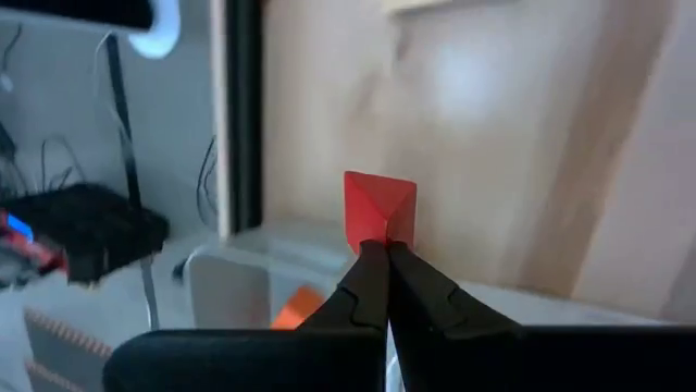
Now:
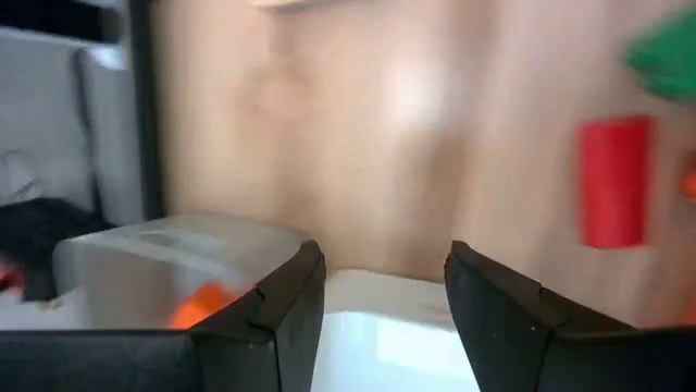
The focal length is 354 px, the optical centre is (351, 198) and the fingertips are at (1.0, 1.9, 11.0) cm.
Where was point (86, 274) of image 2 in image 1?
[200, 282]
